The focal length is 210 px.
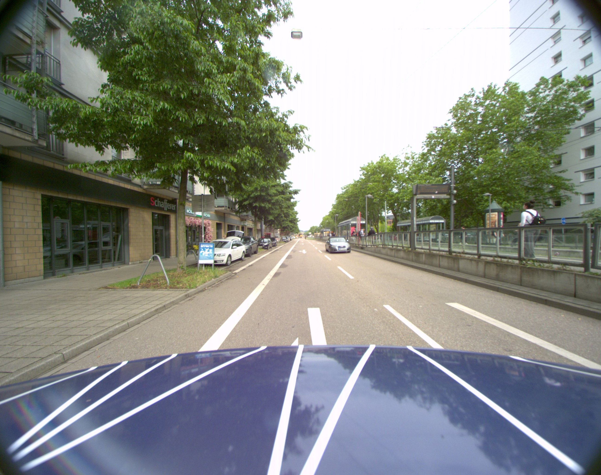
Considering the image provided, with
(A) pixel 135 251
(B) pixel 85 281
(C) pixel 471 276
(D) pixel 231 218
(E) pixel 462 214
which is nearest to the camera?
(C) pixel 471 276

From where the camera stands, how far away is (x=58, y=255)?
26.7 ft

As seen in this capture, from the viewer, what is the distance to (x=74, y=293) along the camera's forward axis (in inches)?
243

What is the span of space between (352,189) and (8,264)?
54.7 metres

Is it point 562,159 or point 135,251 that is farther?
point 562,159

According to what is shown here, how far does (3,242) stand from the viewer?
251 inches

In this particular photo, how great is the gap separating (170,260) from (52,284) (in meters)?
6.90

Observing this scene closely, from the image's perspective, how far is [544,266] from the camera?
5638 millimetres

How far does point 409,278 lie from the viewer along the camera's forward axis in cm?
775

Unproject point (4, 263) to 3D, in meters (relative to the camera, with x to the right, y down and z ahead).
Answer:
(-8.96, 0.70, 6.37)

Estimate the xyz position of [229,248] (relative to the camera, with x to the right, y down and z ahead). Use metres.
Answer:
(-4.60, 0.57, 13.43)

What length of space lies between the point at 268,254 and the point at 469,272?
53.0ft

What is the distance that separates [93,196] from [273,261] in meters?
9.31

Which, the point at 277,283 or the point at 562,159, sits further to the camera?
the point at 562,159

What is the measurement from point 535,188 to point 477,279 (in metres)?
33.8

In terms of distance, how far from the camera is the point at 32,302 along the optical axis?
5.31 m

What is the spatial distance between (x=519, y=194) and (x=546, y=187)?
7545 millimetres

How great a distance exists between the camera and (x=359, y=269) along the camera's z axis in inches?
397

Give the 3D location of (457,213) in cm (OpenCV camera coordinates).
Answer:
(2811, -477, 3812)

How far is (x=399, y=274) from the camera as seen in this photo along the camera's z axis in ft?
28.2

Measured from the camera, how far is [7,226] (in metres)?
6.43

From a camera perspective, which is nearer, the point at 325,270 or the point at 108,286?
the point at 108,286

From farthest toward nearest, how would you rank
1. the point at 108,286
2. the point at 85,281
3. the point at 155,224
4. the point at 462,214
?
1. the point at 462,214
2. the point at 155,224
3. the point at 85,281
4. the point at 108,286
